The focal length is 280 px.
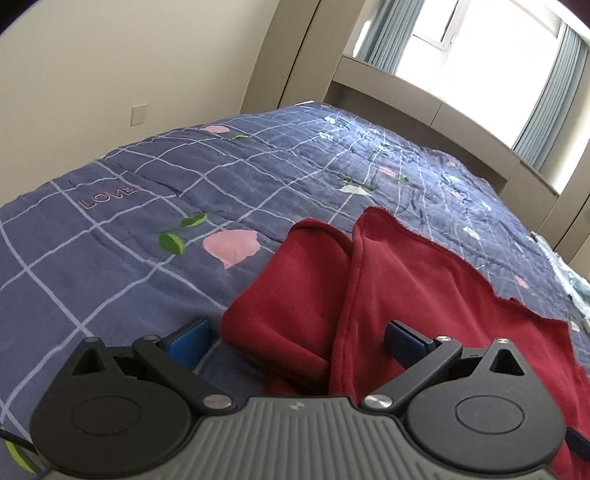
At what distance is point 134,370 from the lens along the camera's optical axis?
8.1 centimetres

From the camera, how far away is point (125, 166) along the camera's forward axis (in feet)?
0.780

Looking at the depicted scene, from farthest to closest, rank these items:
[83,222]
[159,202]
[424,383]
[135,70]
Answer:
[135,70] → [159,202] → [83,222] → [424,383]

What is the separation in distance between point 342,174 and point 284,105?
1518mm

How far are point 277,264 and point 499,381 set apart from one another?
142 millimetres

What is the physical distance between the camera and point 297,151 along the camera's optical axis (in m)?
0.422

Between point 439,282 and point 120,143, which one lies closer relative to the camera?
point 439,282

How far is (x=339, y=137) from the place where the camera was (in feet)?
2.029

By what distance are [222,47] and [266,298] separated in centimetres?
157.7

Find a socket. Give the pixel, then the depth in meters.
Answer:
(139, 113), 0.922 meters

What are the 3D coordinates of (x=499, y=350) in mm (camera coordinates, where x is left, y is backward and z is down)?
(-74, -77, 35)

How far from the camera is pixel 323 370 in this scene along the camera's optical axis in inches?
4.93

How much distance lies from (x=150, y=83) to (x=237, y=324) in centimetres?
124.0

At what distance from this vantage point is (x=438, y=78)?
162.4cm

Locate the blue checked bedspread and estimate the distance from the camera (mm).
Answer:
[122, 259], 155 mm

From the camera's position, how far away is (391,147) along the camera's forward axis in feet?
2.710

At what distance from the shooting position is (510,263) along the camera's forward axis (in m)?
0.423

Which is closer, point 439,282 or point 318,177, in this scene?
point 439,282

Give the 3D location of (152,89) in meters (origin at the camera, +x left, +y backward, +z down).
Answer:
(0.648, -0.905, -0.726)
